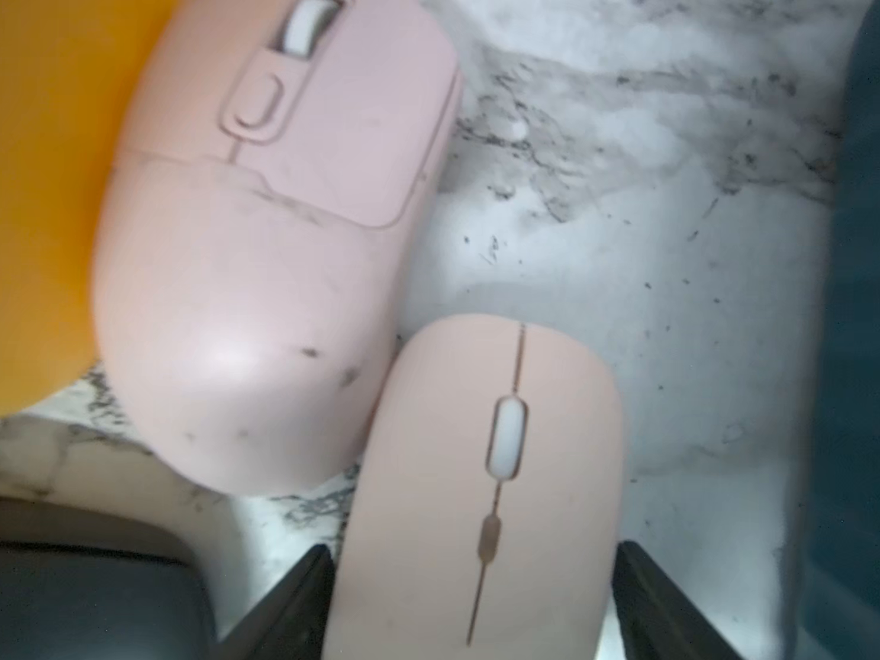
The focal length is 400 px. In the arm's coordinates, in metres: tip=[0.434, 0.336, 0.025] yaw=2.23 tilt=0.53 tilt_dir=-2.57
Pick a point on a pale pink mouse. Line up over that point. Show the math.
Pale pink mouse: at (480, 492)
Where the gripper would land: (483, 574)
Error right in the image ≈ -0.003 m
Error up in the image ≈ 0.024 m
Image right, in the arm's axes = (cos(yaw), sin(yaw)) = (cos(2.23), sin(2.23)) = (-0.612, 0.790)
Image up, in the arm's axes = (-sin(yaw), cos(yaw)) = (-0.790, -0.612)
Move = error right × image right + error up × image up = -0.003 × (-0.612, 0.790) + 0.024 × (-0.790, -0.612) = (-0.017, -0.017) m
Target = tip + move = (0.434, 0.336) + (-0.017, -0.017) = (0.417, 0.319) m
Length of the move = √((-0.017)² + (-0.017)²) = 0.024 m
Lined up before the move (within 0.02 m)? 0.024 ≥ 0.02, so no
